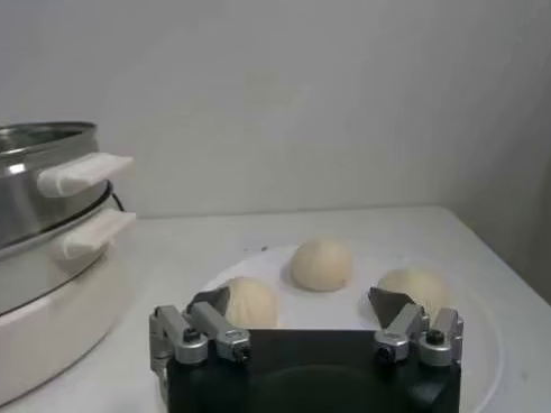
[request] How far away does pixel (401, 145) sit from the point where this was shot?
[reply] 67.1 cm.
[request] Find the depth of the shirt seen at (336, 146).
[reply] I don't see any shirt in this image.
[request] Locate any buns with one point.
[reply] (321, 264)
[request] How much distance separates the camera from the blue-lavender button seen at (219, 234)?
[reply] The camera can't see the blue-lavender button from here.
